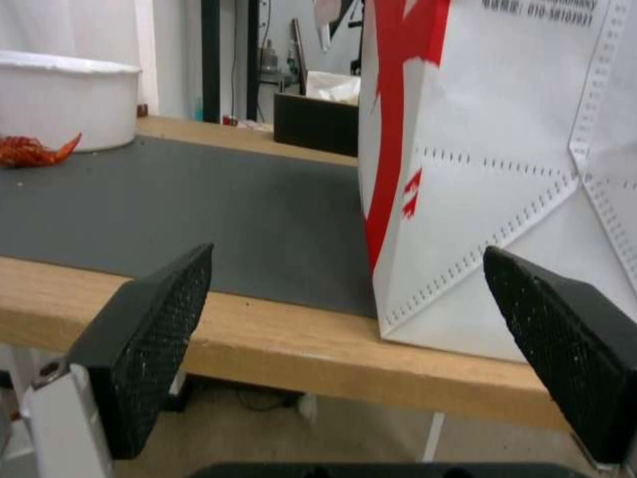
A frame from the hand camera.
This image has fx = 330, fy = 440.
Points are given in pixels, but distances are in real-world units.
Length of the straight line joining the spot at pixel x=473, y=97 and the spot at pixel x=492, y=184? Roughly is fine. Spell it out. Four centimetres.
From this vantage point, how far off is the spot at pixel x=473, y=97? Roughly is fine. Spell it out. Sixteen centimetres.
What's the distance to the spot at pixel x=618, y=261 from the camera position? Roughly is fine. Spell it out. Seventeen centimetres.
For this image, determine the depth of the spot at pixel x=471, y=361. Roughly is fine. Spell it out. Nineteen centimetres.
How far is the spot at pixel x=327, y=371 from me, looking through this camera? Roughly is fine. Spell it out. Nineteen centimetres.
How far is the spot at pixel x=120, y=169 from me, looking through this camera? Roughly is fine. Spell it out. Forty-three centimetres.
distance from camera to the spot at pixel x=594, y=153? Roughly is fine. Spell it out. Sixteen centimetres.
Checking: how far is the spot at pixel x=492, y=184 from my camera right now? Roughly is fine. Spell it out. Seventeen centimetres.
